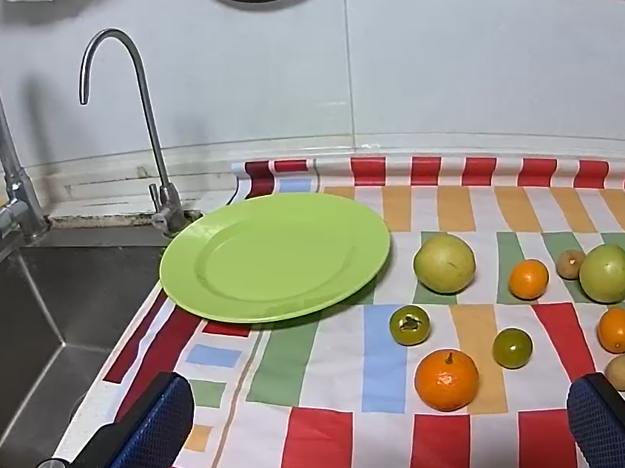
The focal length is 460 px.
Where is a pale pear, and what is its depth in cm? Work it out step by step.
Location: (443, 264)
Edges: (418, 248), (472, 281)
Size in the image = √((472 − 418)² + (281 − 248)²) = 63 px
Physical size ≈ 5.1 cm
Depth = focal length × physical size / size in the image = 460 × 5.1 / 63 = 37.2 cm
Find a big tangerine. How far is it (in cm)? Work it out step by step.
Location: (447, 381)
Edges: (414, 380), (479, 380)
Size in the image = 479 − 414 = 65 px
Physical size ≈ 4.1 cm
Depth = focal length × physical size / size in the image = 460 × 4.1 / 65 = 29.0 cm
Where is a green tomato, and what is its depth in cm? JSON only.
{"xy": [410, 325], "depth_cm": 32.3}
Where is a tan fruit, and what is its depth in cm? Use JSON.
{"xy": [624, 373], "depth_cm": 26.9}
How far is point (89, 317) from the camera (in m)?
0.579
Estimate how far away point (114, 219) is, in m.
0.552
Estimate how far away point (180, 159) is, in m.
0.573
